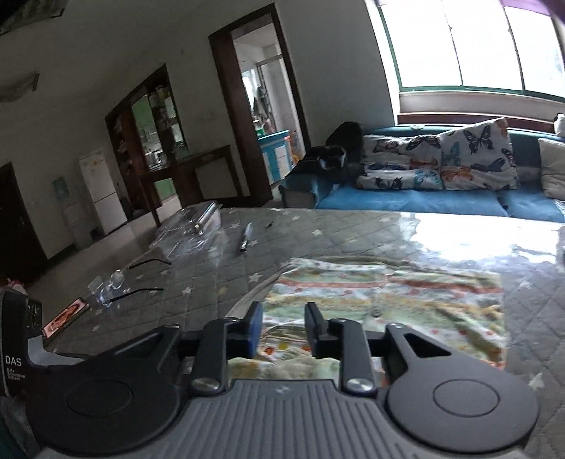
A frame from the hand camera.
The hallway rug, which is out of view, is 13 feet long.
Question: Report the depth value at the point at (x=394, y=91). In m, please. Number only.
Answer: 1.88

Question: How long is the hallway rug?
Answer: 13 feet

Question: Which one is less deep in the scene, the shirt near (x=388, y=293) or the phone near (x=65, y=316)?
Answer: shirt

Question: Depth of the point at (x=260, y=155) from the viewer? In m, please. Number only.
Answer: 2.87

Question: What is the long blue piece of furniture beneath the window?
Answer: a sofa

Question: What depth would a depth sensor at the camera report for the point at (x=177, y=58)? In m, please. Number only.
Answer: 2.46

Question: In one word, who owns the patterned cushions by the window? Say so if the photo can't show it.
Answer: unknown

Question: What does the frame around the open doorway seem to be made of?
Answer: dark wood

